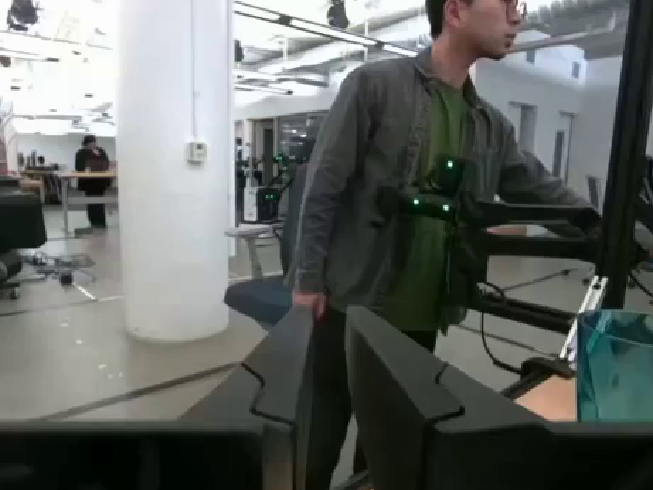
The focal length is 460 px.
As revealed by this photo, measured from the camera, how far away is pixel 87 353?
267.2 cm

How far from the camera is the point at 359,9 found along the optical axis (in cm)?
536.7

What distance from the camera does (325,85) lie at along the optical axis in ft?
18.544

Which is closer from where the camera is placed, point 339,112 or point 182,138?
point 339,112

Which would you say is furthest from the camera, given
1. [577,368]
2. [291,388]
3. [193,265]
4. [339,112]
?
[193,265]

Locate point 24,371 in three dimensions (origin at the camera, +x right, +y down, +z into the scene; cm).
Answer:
(-167.2, 70.4, 240.3)

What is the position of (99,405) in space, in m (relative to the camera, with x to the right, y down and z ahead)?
(-1.097, 0.778, 2.128)

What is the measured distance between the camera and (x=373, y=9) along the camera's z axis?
5.417m

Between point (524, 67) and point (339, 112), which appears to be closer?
point (339, 112)

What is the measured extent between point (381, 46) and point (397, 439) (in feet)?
20.018

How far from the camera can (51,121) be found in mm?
4584

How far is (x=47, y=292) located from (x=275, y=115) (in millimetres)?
3088

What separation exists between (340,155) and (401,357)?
82.3 cm

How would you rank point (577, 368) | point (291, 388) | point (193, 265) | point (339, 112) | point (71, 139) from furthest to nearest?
point (71, 139), point (193, 265), point (339, 112), point (577, 368), point (291, 388)

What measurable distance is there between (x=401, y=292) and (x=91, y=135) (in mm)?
4881

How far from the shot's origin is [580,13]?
5.122m

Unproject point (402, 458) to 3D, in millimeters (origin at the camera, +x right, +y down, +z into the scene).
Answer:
(12, 33, 72)

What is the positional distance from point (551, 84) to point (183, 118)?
15.871 ft

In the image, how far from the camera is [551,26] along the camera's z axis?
539.5 cm

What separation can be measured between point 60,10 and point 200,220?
11.913 ft

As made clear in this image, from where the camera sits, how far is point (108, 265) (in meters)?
4.409

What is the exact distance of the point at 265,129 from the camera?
529.2cm
